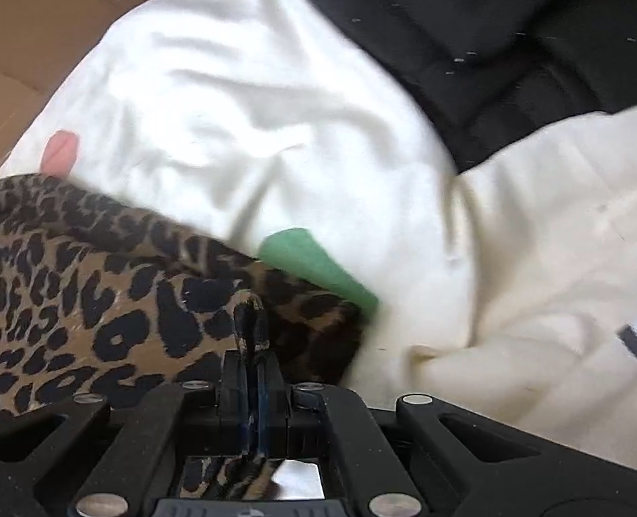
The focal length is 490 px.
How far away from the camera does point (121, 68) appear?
0.298 m

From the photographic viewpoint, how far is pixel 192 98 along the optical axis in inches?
9.76

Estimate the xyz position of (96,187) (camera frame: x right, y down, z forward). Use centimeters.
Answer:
(-13.0, -4.1, 27.1)

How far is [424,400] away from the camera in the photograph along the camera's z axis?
0.093m

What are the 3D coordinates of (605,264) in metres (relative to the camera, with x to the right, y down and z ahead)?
(0.085, 0.002, 0.129)

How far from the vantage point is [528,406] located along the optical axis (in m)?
0.115

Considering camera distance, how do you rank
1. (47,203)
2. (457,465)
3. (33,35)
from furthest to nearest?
(33,35)
(47,203)
(457,465)

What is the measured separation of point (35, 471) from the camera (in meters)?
0.058

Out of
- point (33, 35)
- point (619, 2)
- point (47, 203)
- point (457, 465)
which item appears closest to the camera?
point (457, 465)

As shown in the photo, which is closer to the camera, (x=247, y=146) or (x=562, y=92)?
(x=562, y=92)

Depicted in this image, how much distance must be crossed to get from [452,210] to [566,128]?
0.047 metres

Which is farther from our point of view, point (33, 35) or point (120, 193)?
point (33, 35)

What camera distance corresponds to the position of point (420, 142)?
167 millimetres

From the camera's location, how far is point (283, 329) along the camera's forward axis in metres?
0.161

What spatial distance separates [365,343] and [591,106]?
10.6 centimetres

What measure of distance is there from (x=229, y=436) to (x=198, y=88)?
0.205 m

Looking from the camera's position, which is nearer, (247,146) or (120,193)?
(247,146)

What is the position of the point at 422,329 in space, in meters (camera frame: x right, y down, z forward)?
(0.032, 0.021, 0.148)

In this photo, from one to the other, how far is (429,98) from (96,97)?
24.6 cm

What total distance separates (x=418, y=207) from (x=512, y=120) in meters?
0.043

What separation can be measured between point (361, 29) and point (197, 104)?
98mm

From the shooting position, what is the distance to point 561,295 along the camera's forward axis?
13.3 centimetres

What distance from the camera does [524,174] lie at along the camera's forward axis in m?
0.146
